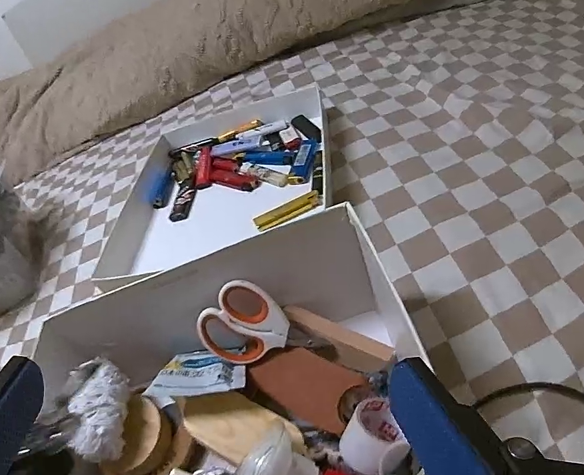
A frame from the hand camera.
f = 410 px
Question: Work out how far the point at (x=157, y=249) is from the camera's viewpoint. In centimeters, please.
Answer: Somewhere near 50.4 cm.

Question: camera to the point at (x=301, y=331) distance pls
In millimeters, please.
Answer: It's roughly 309 mm from the lens.

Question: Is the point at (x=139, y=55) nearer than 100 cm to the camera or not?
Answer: yep

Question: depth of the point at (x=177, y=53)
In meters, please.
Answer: I'd say 0.767 m.

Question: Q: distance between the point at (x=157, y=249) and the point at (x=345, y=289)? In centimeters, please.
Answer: It's about 28.2 cm.

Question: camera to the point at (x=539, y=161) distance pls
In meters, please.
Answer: Somewhere near 0.389 m.

